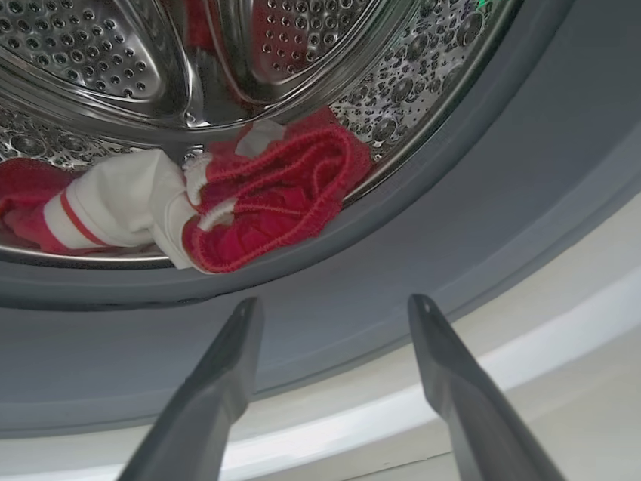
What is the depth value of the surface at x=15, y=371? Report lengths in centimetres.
10.1 cm
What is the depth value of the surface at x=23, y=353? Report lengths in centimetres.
10.5 cm
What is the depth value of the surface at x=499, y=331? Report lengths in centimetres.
15.3 cm
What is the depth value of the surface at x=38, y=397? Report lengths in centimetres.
9.8 cm
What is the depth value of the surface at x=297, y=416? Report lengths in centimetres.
17.4 cm
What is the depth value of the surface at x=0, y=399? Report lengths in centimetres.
9.5 cm
